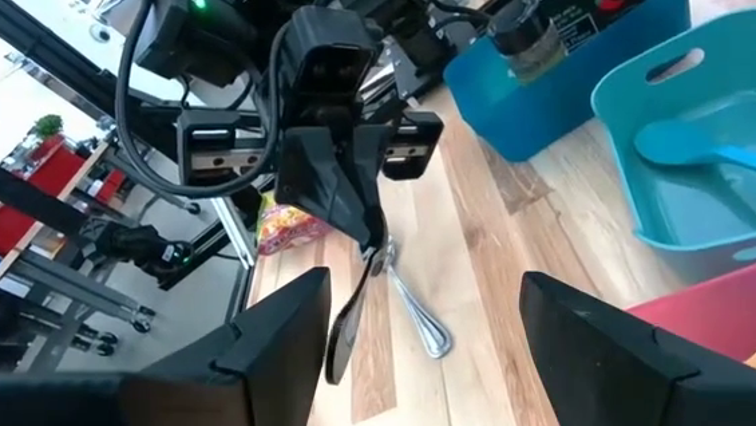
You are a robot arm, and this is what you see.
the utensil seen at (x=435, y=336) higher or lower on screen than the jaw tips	Lower.
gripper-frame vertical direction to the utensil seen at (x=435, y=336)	Down.
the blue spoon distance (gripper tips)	10 inches.
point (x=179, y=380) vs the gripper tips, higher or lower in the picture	Lower.
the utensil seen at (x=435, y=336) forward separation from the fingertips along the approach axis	7 inches.
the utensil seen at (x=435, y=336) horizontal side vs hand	Right.
